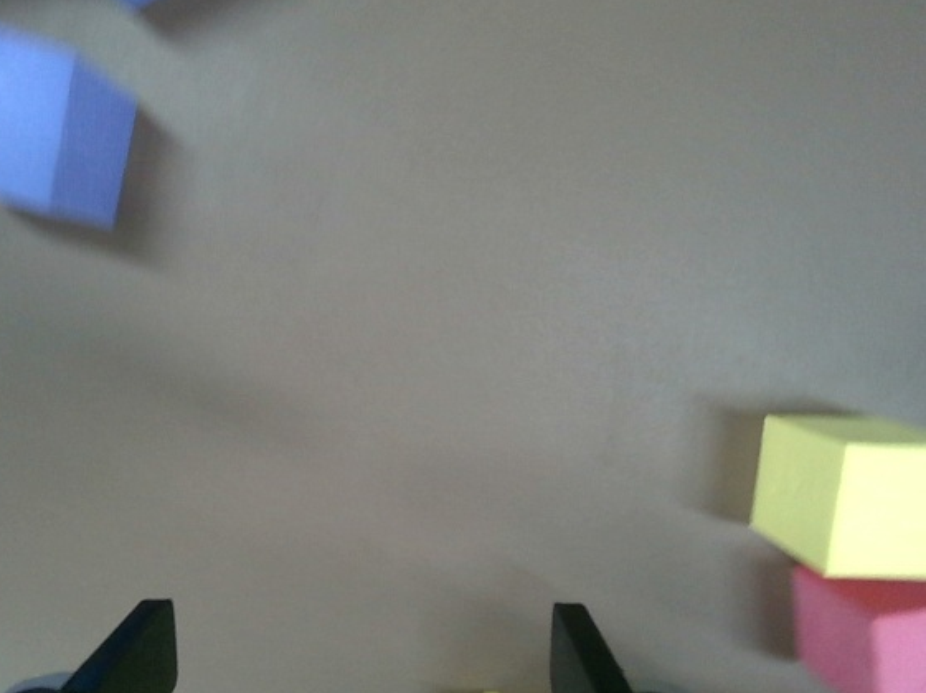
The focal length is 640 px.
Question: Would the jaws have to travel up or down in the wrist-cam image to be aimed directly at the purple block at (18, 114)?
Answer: up

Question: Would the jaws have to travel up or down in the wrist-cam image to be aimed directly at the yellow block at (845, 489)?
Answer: up

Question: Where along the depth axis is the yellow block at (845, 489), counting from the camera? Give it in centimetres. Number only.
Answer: 27.1

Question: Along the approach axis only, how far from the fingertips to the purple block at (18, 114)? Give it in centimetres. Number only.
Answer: 9.7

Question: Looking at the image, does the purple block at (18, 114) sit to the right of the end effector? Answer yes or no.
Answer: no

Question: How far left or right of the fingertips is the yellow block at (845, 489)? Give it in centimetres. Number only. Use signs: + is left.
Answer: -19.9

